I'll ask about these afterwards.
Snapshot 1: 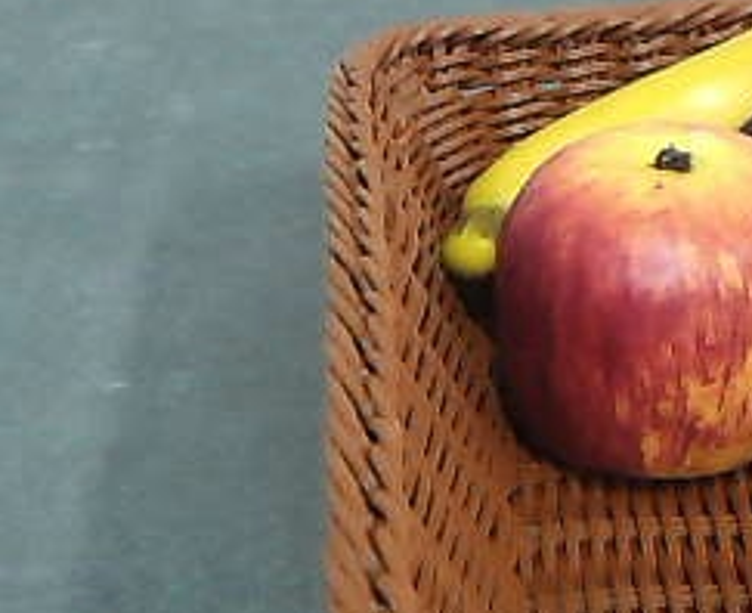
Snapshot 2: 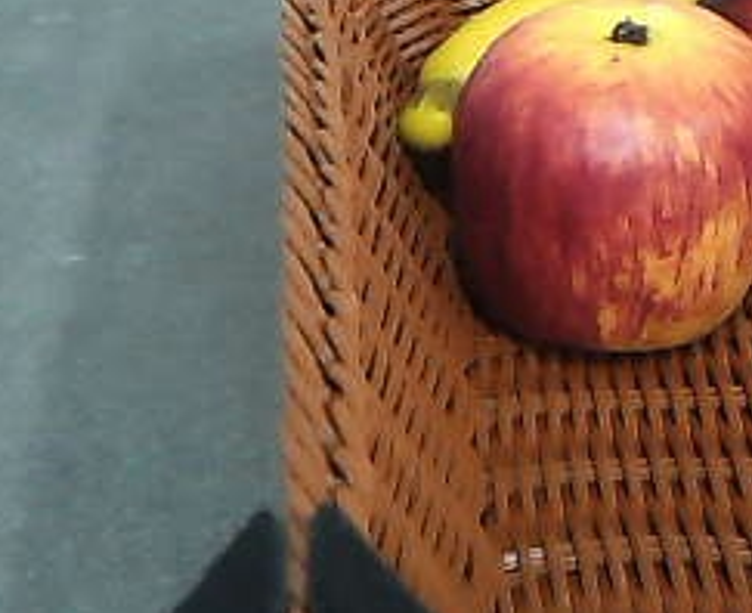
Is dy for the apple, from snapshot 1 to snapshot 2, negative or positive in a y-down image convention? negative
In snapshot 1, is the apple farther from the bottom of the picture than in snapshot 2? no
